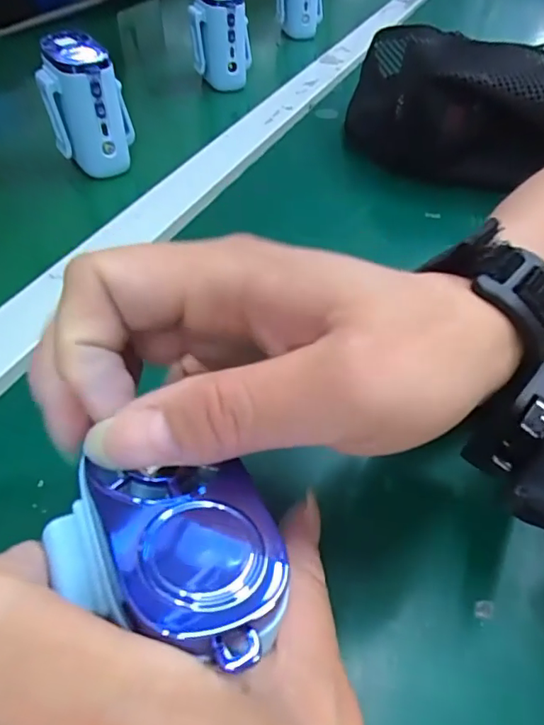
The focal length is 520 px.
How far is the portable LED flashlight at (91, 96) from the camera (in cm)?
39.1
